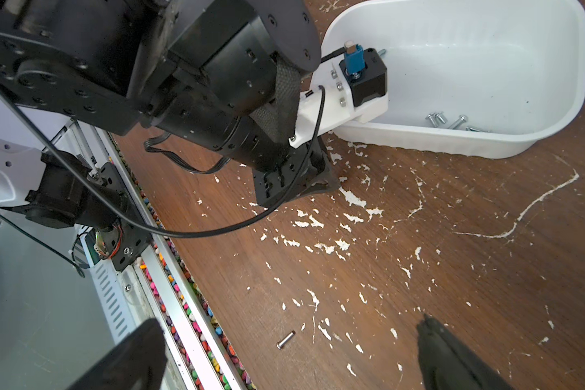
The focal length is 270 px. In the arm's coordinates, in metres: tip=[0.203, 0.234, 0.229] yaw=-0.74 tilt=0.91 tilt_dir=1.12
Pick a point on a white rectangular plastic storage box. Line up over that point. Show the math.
White rectangular plastic storage box: at (486, 56)
Where the gripper would land: (363, 315)
Gap right in the image ≈ 0.168 m
Gap up in the image ≈ 0.263 m
Image right, in the arm's axes = (cos(yaw), sin(yaw)) = (cos(-0.74), sin(-0.74)) = (0.738, -0.674)
Image up, in the arm's axes = (-sin(yaw), cos(yaw)) = (0.674, 0.738)
Move = gap right * image right + gap up * image up = 0.168 * (0.738, -0.674) + 0.263 * (0.674, 0.738) = (0.301, 0.081) m
Target = tip + move = (0.203, 0.234) + (0.301, 0.081) = (0.504, 0.315) m
Length of the move = sqrt(0.301^2 + 0.081^2) = 0.312 m
Already lined up (within 0.02 m)? 0.312 >= 0.02, so no
